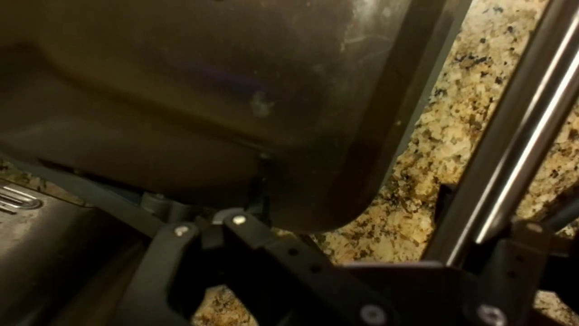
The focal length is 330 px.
Query: Less than 7.6 centimeters between the lens and the spot at 307,168? (Y/N)
Result: N.
Query: What depth would a depth sensor at the camera report for the spot at 362,26? Reply in plain English.
Result: The spot at 362,26 has a depth from the camera of 14.8 centimeters.
Query: What's the camera depth reading for the spot at 445,22? Reply in plain English.
Result: Looking through the camera, the spot at 445,22 is about 16.2 centimeters away.
